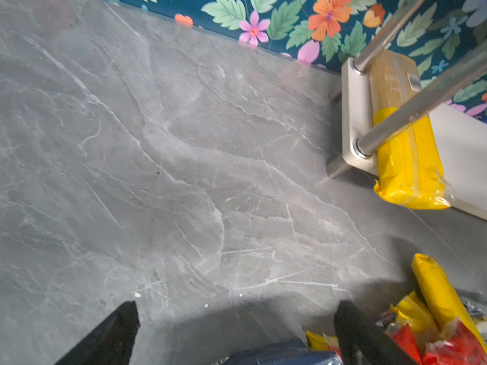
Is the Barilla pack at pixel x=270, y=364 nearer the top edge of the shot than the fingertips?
no

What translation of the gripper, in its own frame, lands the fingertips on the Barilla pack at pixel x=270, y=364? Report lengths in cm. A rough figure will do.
right by 2; down by 11; forward by 4

